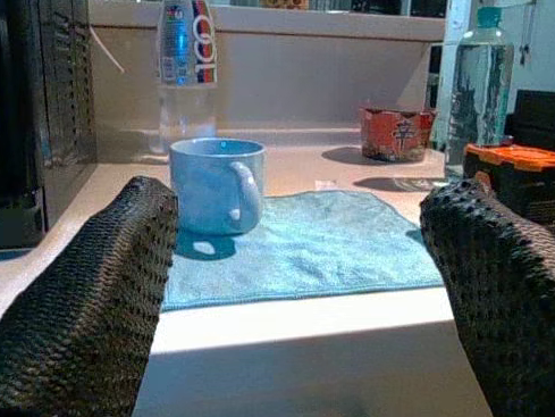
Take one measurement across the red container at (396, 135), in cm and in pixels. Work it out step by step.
True size ≈ 9.5 cm
Edges: (361, 134), (431, 136)
Apparent size = √((431 - 361)² + (136 - 134)²) = 70 px
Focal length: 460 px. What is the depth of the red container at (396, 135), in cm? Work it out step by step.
Depth = focal length · true size / apparent size = 460 · 9.5 / 70 = 62.4 cm
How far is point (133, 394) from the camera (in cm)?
7.0
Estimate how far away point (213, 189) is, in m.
0.340
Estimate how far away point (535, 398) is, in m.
0.063
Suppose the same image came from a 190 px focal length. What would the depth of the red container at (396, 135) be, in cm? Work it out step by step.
Depth = focal length · true size / apparent size = 190 · 9.5 / 70 = 25.8 cm
